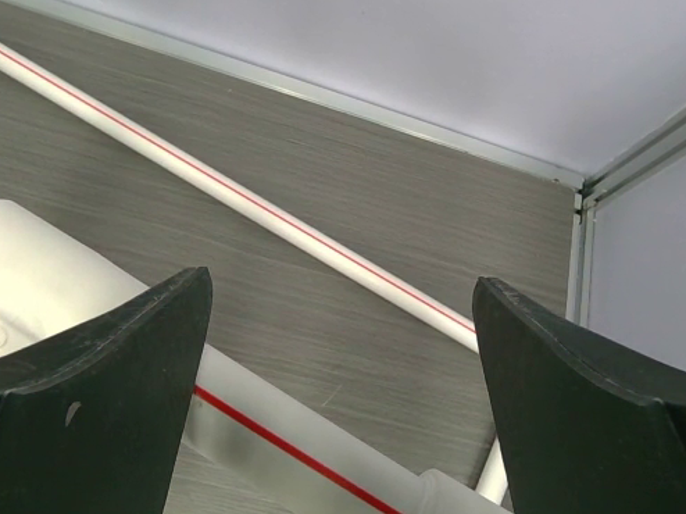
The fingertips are 40.0 cm off the floor.
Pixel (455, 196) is 0.0 cm above the floor.
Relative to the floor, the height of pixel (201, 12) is 4.7 cm.
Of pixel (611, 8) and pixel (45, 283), pixel (45, 283) is higher.
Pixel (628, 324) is 4.5 cm above the floor.
